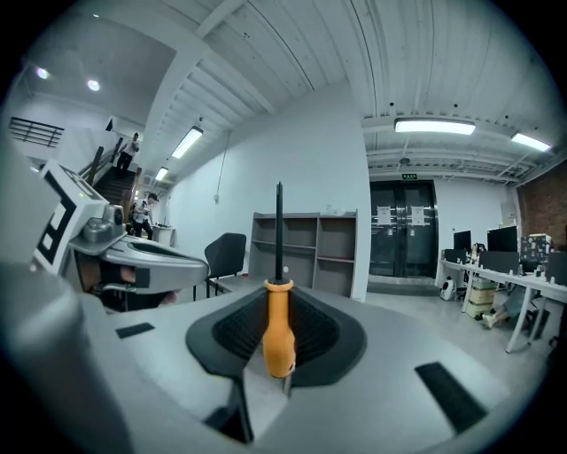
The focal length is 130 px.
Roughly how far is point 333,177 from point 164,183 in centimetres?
574.2

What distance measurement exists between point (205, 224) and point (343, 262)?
83.00 inches

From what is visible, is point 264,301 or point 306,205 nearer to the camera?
point 264,301

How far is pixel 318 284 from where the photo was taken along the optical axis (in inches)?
37.23

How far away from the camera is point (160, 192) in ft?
13.25

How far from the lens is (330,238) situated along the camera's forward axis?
963 millimetres

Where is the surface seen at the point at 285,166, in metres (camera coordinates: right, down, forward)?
(0.020, -0.574, 1.275)

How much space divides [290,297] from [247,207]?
4.859 feet

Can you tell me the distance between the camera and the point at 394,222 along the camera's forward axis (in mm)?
2706

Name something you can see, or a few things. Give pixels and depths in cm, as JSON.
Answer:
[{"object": "shaft", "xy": [278, 230], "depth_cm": 11.0}, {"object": "handle", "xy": [279, 335], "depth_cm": 9.7}]

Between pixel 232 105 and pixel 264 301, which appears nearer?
pixel 264 301

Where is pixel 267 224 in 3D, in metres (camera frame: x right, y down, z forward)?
(-0.161, 0.009, 1.292)

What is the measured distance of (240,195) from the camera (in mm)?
1605

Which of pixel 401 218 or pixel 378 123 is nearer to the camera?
pixel 378 123

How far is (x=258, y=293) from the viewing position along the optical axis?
0.316 ft

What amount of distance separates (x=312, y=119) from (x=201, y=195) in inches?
87.53

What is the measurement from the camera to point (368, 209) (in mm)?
837

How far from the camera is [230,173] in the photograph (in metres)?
1.80
